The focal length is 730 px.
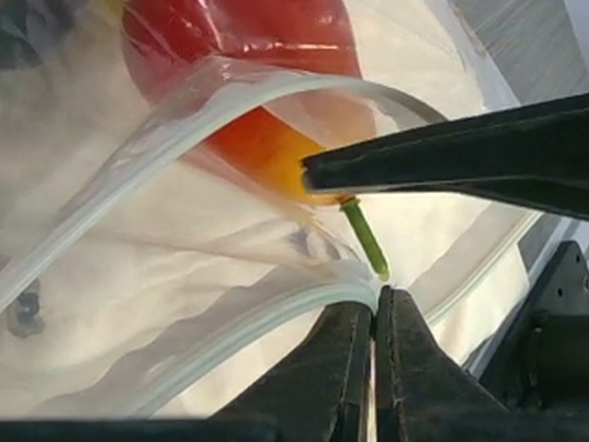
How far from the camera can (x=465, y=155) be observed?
10.8 centimetres

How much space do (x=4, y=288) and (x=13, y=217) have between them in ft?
0.063

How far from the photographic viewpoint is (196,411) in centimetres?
25.6

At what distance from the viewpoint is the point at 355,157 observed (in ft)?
0.389

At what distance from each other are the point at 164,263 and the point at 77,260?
0.029 meters

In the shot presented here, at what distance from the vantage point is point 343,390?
9.1 centimetres

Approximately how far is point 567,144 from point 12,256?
0.152m

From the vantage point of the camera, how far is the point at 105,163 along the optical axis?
0.704 feet

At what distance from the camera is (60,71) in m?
0.213

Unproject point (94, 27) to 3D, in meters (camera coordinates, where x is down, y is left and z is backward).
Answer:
(-0.056, 0.057, -0.217)

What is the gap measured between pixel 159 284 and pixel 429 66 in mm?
201

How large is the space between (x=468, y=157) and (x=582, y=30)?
55.4cm

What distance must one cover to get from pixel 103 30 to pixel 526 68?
0.368m

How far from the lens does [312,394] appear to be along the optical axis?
8.9 centimetres

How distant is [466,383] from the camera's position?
0.300ft

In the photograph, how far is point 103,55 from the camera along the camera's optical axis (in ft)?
0.718

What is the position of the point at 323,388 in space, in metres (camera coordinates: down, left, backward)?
(0.021, -0.004, -0.091)

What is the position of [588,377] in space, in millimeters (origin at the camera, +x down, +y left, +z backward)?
(91, -171, -409)
